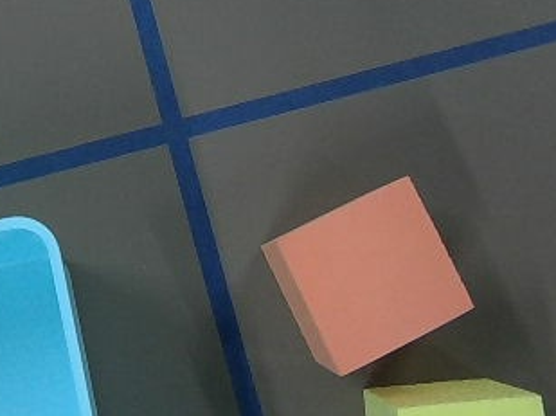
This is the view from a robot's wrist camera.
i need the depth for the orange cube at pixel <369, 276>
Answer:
Maybe 34.9 centimeters.
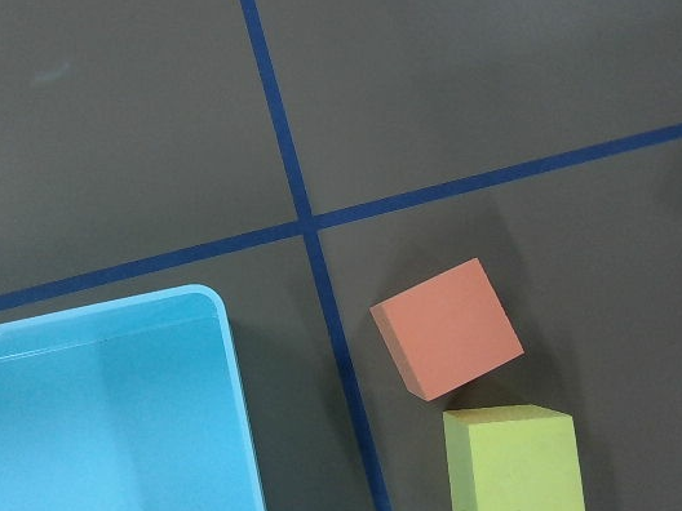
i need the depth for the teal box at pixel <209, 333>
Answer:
Maybe 38.5 centimeters.
